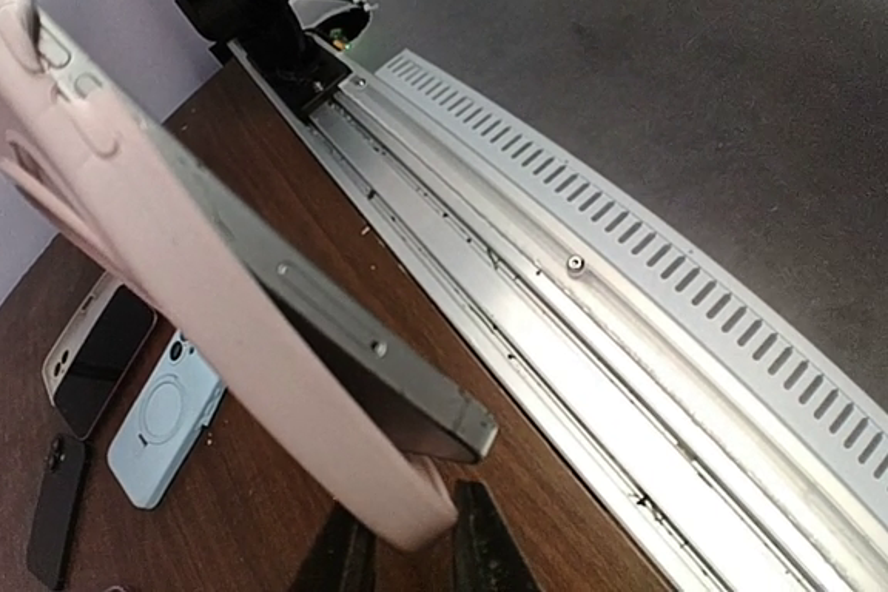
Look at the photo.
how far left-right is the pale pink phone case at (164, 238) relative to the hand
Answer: Left 30mm.
